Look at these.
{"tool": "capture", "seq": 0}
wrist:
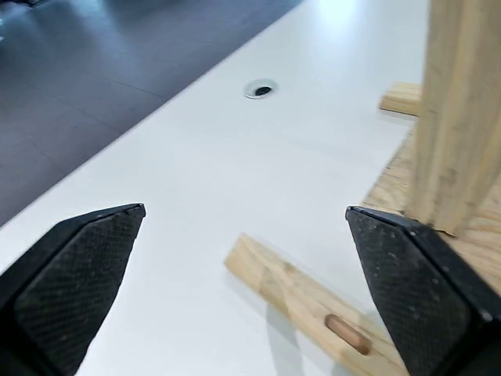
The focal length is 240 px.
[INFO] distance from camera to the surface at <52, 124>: 1.30 m
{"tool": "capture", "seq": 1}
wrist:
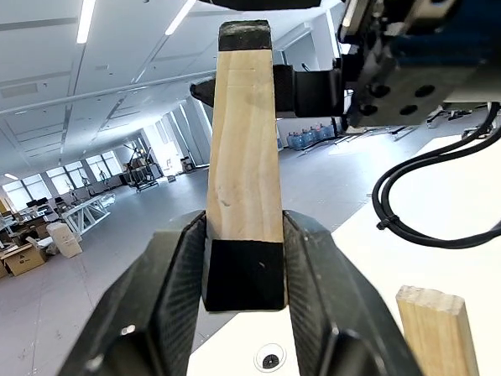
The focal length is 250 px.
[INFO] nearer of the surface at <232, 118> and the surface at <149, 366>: The surface at <149, 366>
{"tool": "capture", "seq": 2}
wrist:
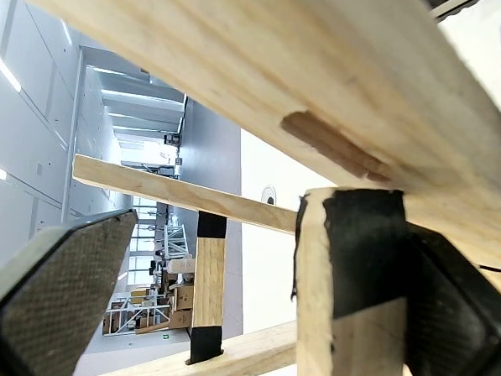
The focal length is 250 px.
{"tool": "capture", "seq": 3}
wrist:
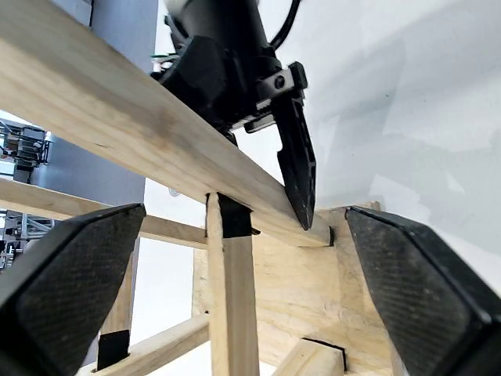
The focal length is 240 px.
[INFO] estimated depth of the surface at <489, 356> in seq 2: 0.08 m
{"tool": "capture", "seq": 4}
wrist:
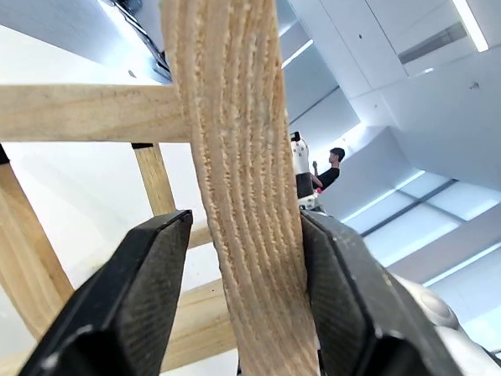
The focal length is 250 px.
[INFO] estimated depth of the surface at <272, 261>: 0.08 m
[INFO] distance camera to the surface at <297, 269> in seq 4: 0.09 m
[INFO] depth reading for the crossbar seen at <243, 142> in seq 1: 0.11 m
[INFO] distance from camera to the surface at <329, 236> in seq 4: 0.07 m
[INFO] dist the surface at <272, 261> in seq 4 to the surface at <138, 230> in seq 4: 0.04 m
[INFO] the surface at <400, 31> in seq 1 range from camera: 0.12 m
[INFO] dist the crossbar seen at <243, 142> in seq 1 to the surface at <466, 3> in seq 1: 0.12 m
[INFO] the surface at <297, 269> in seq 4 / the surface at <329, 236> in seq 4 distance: 0.02 m
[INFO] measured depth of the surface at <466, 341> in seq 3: 0.10 m
